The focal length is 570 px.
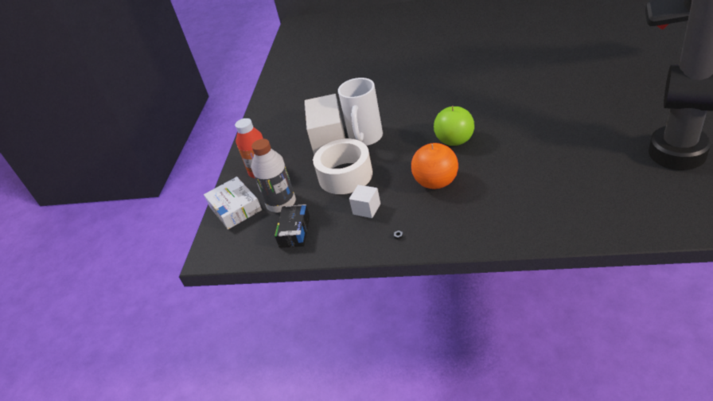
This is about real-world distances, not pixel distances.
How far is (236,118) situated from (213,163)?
1.112ft

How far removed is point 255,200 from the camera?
1.018 m

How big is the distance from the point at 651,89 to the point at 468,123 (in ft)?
1.241

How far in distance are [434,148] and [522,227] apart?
0.194 m

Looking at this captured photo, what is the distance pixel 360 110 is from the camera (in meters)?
1.072

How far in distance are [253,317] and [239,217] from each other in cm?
86.1

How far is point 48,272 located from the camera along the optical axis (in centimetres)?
212.6

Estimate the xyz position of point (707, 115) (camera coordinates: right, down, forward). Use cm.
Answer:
(62.5, -15.1, 101.5)

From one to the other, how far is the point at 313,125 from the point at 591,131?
1.671 feet

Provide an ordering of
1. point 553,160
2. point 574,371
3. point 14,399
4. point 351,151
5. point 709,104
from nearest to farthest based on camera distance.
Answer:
point 709,104
point 553,160
point 351,151
point 574,371
point 14,399

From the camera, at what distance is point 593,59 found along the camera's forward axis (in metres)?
1.213

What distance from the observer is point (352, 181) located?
101.4 cm

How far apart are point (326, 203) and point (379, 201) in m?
0.098

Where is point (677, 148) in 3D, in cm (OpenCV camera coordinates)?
(51.5, -8.4, 91.6)

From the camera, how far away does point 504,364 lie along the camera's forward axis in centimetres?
153.2

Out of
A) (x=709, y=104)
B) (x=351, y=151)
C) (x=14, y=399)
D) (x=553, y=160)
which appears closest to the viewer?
(x=709, y=104)

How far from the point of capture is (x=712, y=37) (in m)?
0.806

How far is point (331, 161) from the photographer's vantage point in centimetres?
108.1

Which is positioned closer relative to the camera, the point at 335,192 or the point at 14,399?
the point at 335,192

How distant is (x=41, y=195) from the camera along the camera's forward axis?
239.8cm

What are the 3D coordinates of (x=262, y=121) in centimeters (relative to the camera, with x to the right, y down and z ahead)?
(-20.6, -17.5, 126.0)

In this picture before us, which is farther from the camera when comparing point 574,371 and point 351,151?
point 574,371
